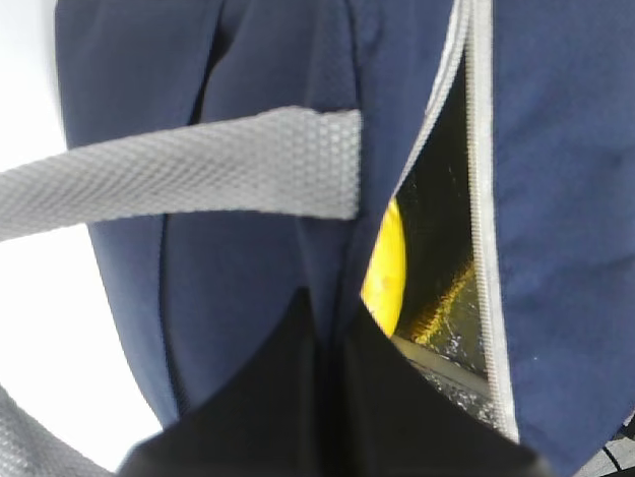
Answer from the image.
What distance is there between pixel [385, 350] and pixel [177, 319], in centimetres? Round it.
9 centimetres
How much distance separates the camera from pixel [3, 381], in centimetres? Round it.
30 centimetres
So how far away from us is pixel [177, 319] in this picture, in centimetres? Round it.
16 centimetres
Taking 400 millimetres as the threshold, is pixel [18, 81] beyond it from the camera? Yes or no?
No
